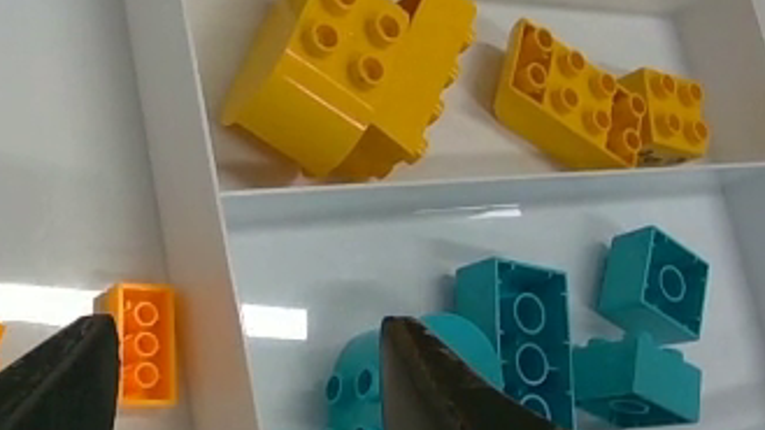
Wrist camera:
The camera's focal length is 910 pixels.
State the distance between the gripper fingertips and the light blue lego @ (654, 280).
Roughly 0.218 meters
